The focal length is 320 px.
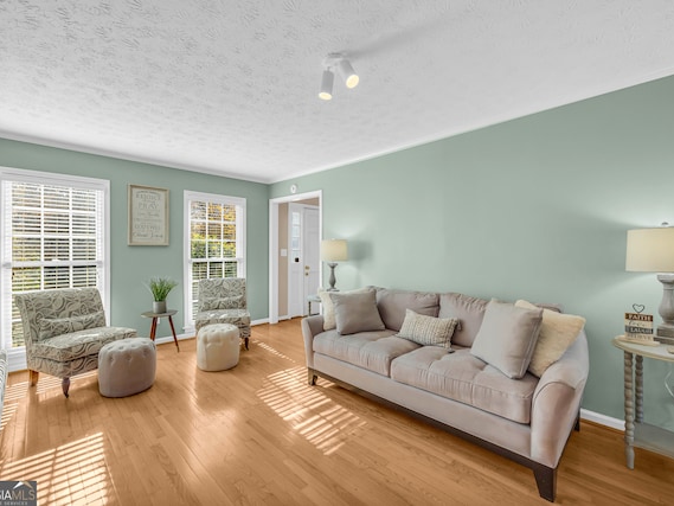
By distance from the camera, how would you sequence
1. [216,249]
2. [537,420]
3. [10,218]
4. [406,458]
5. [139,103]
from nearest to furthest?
1. [537,420]
2. [406,458]
3. [139,103]
4. [10,218]
5. [216,249]

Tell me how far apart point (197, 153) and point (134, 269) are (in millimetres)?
1748

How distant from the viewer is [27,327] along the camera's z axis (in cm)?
300

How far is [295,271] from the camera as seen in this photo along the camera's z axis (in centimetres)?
622

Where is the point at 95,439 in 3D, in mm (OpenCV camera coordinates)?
(-1690, 1303, 2279)

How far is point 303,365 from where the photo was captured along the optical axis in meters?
3.72

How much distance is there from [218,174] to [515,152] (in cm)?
411

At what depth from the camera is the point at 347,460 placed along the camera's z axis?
2.04 metres

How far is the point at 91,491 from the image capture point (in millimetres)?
1788

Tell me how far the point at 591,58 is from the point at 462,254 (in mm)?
1790

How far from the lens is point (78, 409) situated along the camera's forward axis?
2.71 meters

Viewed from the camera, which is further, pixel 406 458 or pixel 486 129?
pixel 486 129

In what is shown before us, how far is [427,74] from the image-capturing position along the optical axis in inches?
89.4

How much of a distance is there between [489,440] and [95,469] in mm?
2408

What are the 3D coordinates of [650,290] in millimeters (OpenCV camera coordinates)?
(2224, 269, 2262)

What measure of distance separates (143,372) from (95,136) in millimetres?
2567

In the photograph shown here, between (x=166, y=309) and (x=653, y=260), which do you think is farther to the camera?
(x=166, y=309)

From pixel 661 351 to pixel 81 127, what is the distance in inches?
198

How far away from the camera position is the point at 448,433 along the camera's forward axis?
228 centimetres

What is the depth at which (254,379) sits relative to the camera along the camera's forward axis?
3284mm

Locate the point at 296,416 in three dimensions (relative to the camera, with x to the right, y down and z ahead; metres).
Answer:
(-0.32, 1.30, 2.57)

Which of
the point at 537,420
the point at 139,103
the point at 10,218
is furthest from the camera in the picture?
the point at 10,218

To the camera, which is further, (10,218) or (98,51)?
(10,218)
